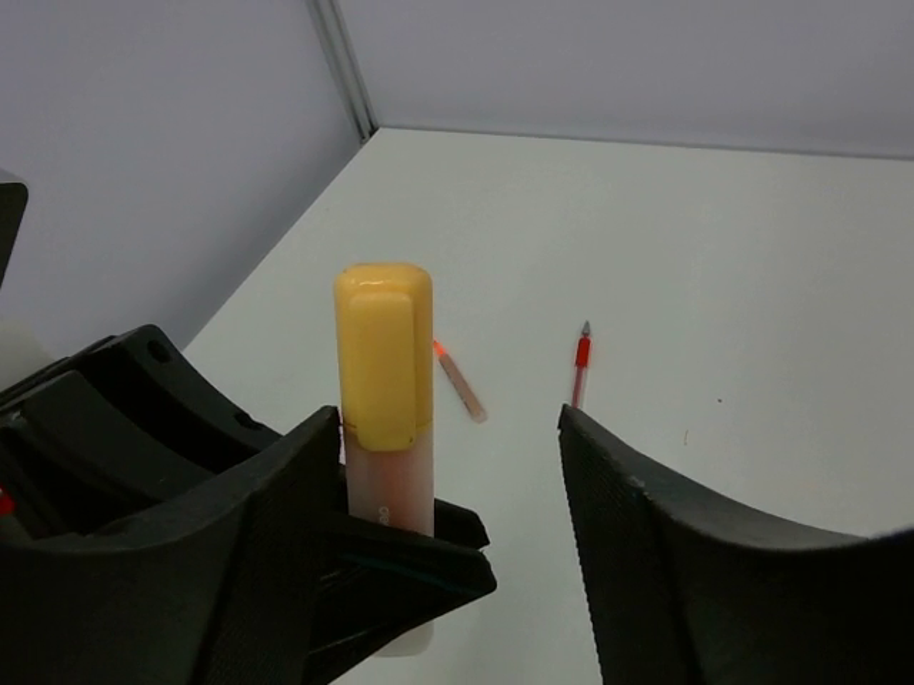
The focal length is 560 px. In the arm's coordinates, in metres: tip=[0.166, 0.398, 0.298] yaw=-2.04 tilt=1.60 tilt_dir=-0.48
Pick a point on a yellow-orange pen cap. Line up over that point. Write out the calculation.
Yellow-orange pen cap: at (383, 358)
Spot straight below the gripper: (447, 421)
Gap right in the picture ≈ -0.009 m
Gap up in the picture ≈ 0.000 m
Picture right, in the arm's axes = (cos(yaw), sin(yaw)) = (cos(-2.04), sin(-2.04)) = (-0.452, -0.892)
Picture up, in the arm's axes = (-sin(yaw), cos(yaw)) = (0.892, -0.452)
Move = gap right × picture right + gap up × picture up = -0.009 × (-0.452, -0.892) + 0.000 × (0.892, -0.452) = (0.004, 0.008) m
Goal = tip + move = (0.166, 0.398) + (0.004, 0.008) = (0.170, 0.406) m
Distance to move = √(0.004² + 0.008²) = 0.009 m
Lined up before the move (within 0.02 m)? 0.009 < 0.02, so yes
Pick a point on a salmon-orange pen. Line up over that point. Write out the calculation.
Salmon-orange pen: at (460, 383)
Spot straight below the gripper: (447, 421)
Gap right in the picture ≈ -0.049 m, ignoring height (the point only appears right of the landing spot because of the viewpoint)
Gap up in the picture ≈ 0.231 m
Picture right, in the arm's axes = (cos(yaw), sin(yaw)) = (cos(-2.04), sin(-2.04)) = (-0.452, -0.892)
Picture up, in the arm's axes = (-sin(yaw), cos(yaw)) = (0.892, -0.452)
Move = gap right × picture right + gap up × picture up = -0.049 × (-0.452, -0.892) + 0.231 × (0.892, -0.452) = (0.228, -0.061) m
Goal = tip + move = (0.166, 0.398) + (0.228, -0.061) = (0.394, 0.337) m
Distance to move = √(0.228² + (-0.061)²) = 0.236 m
Lined up before the move (within 0.02 m)? 0.236 ≥ 0.02, so no
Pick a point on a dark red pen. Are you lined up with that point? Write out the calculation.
Dark red pen: at (581, 364)
Spot straight below the gripper: (447, 421)
Gap right in the picture ≈ 0.060 m
Gap up in the picture ≈ 0.232 m
Picture right, in the arm's axes = (cos(yaw), sin(yaw)) = (cos(-2.04), sin(-2.04)) = (-0.452, -0.892)
Picture up, in the arm's axes = (-sin(yaw), cos(yaw)) = (0.892, -0.452)
Move = gap right × picture right + gap up × picture up = 0.060 × (-0.452, -0.892) + 0.232 × (0.892, -0.452) = (0.180, -0.158) m
Goal = tip + move = (0.166, 0.398) + (0.180, -0.158) = (0.346, 0.240) m
Distance to move = √(0.180² + (-0.158)²) = 0.240 m
Lined up (within 0.02 m)? 0.240 ≥ 0.02, so no
